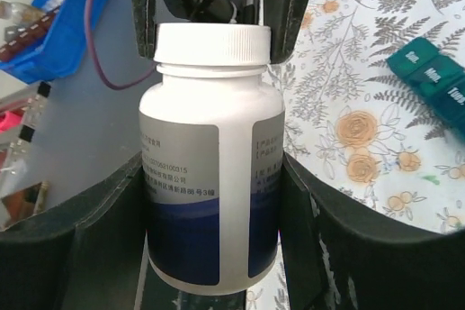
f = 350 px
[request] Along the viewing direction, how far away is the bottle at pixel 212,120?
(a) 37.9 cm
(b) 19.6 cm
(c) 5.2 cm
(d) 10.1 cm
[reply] d
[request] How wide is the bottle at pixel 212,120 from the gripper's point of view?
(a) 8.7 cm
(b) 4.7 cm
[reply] b
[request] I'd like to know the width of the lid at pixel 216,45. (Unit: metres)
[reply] 0.012 m.
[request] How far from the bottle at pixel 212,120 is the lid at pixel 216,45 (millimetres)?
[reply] 21 mm.
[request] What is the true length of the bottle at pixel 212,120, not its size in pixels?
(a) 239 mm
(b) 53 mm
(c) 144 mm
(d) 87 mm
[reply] d
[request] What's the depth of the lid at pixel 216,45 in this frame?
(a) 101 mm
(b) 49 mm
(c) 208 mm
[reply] a
